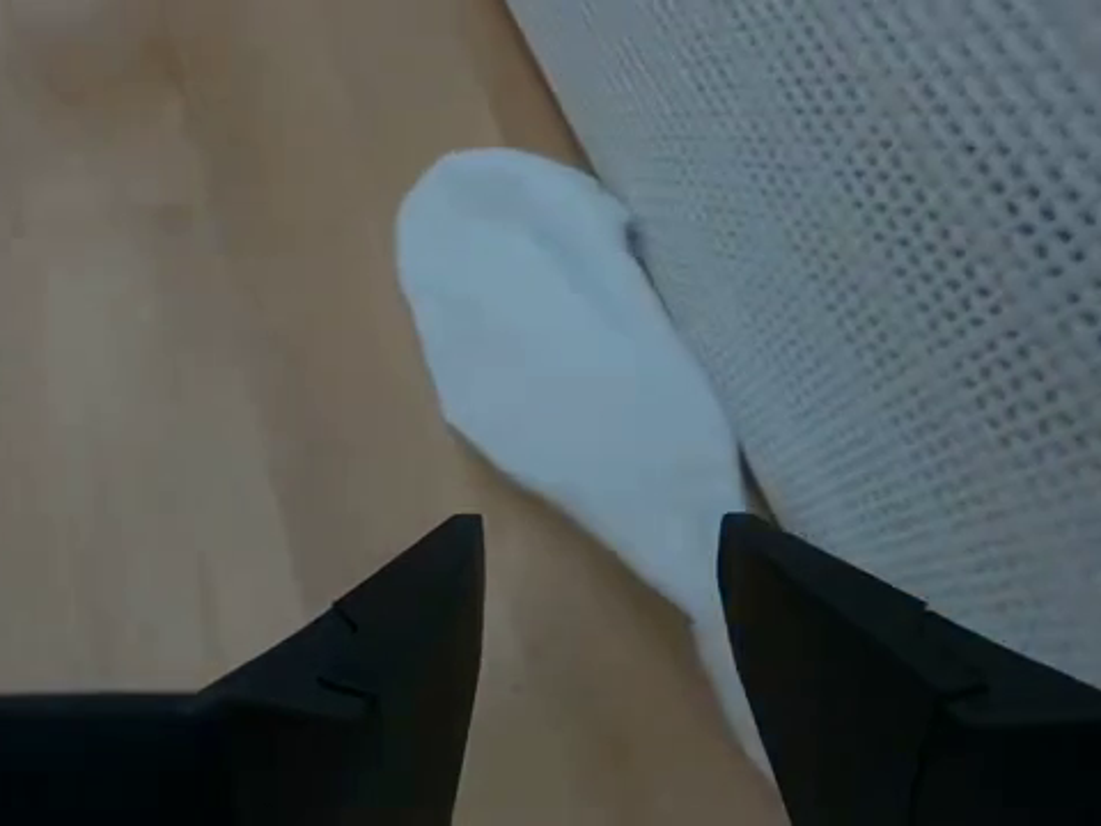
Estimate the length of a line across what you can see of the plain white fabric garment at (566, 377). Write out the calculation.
Real size ≈ 16.5 cm
Edges: (458, 153), (751, 756)
Size in the image = √((751 − 458)² + (756 − 153)²) = 670 px
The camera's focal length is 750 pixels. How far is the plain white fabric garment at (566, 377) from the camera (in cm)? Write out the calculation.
Distance = focal length × real size / size in the image = 750 × 16.5 / 670 = 18.5 cm
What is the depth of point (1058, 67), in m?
0.102
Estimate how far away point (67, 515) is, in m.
0.159
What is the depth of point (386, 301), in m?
0.196
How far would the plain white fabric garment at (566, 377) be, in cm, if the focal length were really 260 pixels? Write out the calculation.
Distance = focal length × real size / size in the image = 260 × 16.5 / 670 = 6.4 cm
